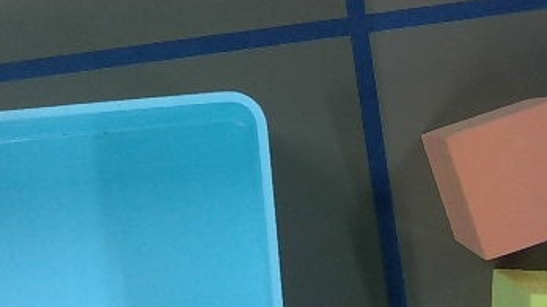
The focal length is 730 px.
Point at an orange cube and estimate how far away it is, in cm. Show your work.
Position in the image: (516, 173)
Opposite edges: (494, 111), (538, 242)
Size in pixels = sqrt((538 - 494)^2 + (242 - 111)^2) = 138 px
True size ≈ 6.4 cm
Distance = focal length * true size / size in pixels = 730 * 6.4 / 138 = 33.9 cm
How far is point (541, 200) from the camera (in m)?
0.34
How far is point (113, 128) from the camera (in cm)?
38.3
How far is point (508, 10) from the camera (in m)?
0.40
